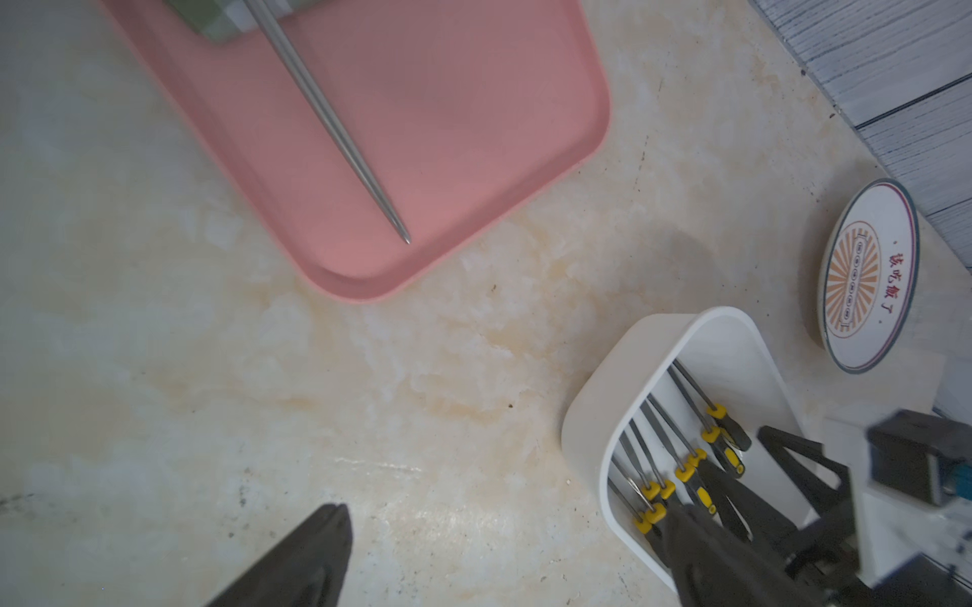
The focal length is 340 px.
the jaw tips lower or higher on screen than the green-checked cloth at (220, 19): lower
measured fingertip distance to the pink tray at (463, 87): 20.6 centimetres
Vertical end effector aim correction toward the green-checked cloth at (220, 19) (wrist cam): up
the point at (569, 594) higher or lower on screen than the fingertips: lower
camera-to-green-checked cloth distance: 15.1 centimetres
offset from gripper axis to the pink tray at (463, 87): left: 1.7 centimetres / up: 11.0 centimetres
